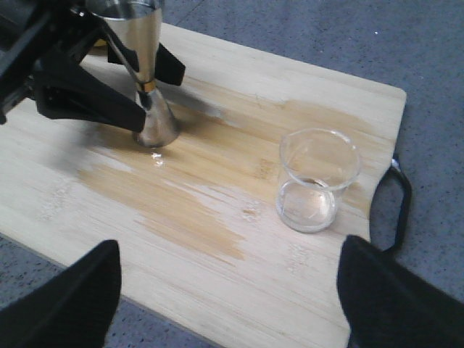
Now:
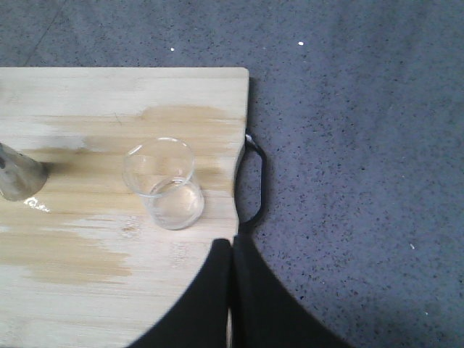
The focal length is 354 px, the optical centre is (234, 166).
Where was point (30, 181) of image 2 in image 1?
[163, 132]
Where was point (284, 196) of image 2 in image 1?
[421, 240]
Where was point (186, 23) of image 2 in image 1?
[341, 31]
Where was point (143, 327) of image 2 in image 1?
[245, 322]
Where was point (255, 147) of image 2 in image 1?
[400, 176]
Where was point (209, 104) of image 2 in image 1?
[356, 114]
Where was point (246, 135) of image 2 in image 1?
[392, 160]
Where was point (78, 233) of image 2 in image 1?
[197, 198]
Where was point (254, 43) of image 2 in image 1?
[411, 69]
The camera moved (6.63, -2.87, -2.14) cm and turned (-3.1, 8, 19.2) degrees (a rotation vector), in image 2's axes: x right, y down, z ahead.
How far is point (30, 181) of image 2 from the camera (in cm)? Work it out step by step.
Same point in image 1: (163, 132)
Lens distortion: small
With the camera's turn undone = (163, 132) rotated by (3.1, -8, -19.2) degrees = (99, 146)
Parallax in x = 99 − 30 = 69 px
Pixels from centre = 99 − 234 = -135 px
Depth = (focal length × move right − pixels from centre × move ahead) / parallax = (354 × 6.63 − (-135) × (-2.14)) / 69 = (2347.02 − 288.9) / 69 = 2058.12 / 69 = 29.8 cm
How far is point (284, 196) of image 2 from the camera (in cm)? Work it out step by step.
Same point in image 1: (421, 240)
Lens distortion: small
With the camera's turn undone = (421, 240) rotated by (3.1, -8, -19.2) degrees = (371, 163)
Parallax in x = 371 − 284 = 87 px
Pixels from centre = 371 − 234 = 137 px
Depth = (focal length × move right − pixels from centre × move ahead) / parallax = (354 × 6.63 − 137 × (-2.14)) / 87 = (2347.02 − (-293.18)) / 87 = 2640.2 / 87 = 30.3 cm
